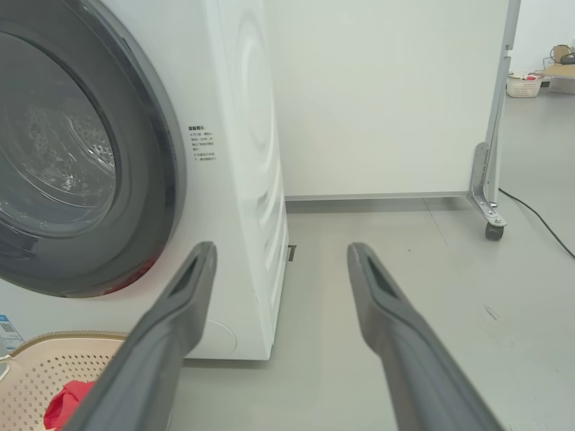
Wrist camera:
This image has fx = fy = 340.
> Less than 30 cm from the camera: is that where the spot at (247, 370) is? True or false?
False.
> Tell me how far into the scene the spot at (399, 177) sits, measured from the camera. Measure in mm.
1144 mm.
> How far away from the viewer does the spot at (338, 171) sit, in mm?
1155 mm.
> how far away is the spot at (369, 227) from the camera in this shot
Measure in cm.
111.3 cm.
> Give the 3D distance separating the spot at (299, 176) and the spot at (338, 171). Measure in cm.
13.6 cm.
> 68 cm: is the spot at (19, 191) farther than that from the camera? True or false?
False.
